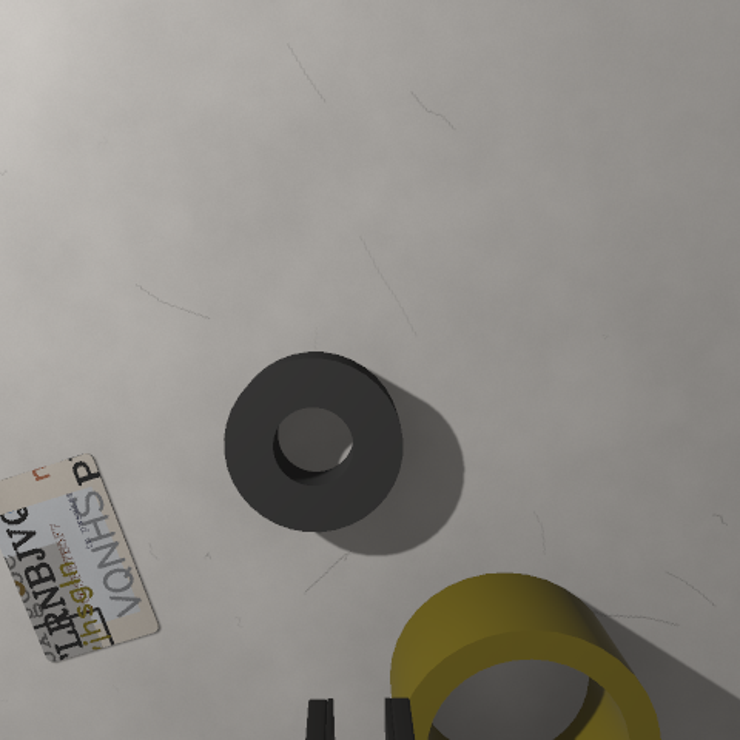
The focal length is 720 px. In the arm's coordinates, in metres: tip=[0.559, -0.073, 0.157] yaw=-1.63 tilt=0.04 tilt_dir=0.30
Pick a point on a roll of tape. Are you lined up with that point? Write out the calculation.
Roll of tape: at (298, 486)
Where the gripper would land: (357, 522)
Gap right in the image ≈ -0.023 m
Gap up in the image ≈ 0.023 m
Image right, in the arm's axes = (cos(yaw), sin(yaw)) = (cos(-1.63), sin(-1.63)) = (-0.059, -0.998)
Image up, in the arm's axes = (-sin(yaw), cos(yaw)) = (0.998, -0.059)
Move = gap right × image right + gap up × image up = -0.023 × (-0.059, -0.998) + 0.023 × (0.998, -0.059) = (0.024, 0.022) m
Target = tip + move = (0.559, -0.073) + (0.024, 0.022) = (0.583, -0.051) m
Distance to move = √(0.024² + 0.022²) = 0.033 m
Lined up (within 0.02 m)? 0.033 ≥ 0.02, so no
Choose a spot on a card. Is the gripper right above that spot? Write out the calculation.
Card: at (68, 557)
Where the gripper would land: (357, 522)
Gap right in the image ≈ -0.127 m
Gap up in the image ≈ -0.014 m
Image right, in the arm's axes = (cos(yaw), sin(yaw)) = (cos(-1.63), sin(-1.63)) = (-0.059, -0.998)
Image up, in the arm's axes = (-sin(yaw), cos(yaw)) = (0.998, -0.059)
Move = gap right × image right + gap up × image up = -0.127 × (-0.059, -0.998) + (-0.014) × (0.998, -0.059) = (-0.006, 0.128) m
Target = tip + move = (0.559, -0.073) + (-0.006, 0.128) = (0.553, 0.055) m
Distance to move = √((-0.006)² + 0.128²) = 0.128 m
Lined up (within 0.02 m)? 0.128 ≥ 0.02, so no
